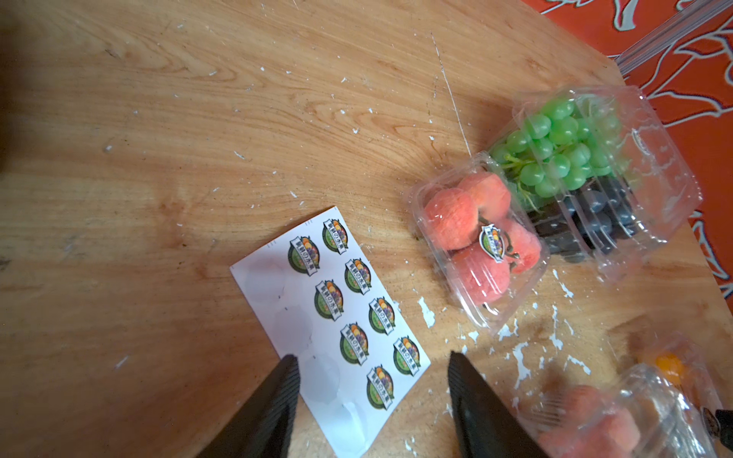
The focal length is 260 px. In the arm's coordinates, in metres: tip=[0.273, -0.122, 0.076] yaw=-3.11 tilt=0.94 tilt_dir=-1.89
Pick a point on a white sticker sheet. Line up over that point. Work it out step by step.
White sticker sheet: pixel (319, 299)
Spot straight below the gripper: (325, 355)
Gap right in the picture ~ -0.006 m
Gap up in the picture ~ 0.028 m
Picture right, in the arm's axes = (cos(yaw), sin(yaw)) = (cos(-3.11), sin(-3.11)) = (-1.000, -0.032)
Picture up, in the arm's axes = (-sin(yaw), cos(yaw)) = (0.032, -1.000)
Move = gap right * picture right + gap up * picture up = -0.006 * (-1.000, -0.032) + 0.028 * (0.032, -1.000) = (0.007, -0.028) m
New position = tip + move = (0.273, -0.122) + (0.007, -0.028) = (0.280, -0.150) m
Length of the move = sqrt(0.007**2 + (-0.028)**2) = 0.029 m
Lined up before the move (within 0.02 m)? 0.029 >= 0.02, so no
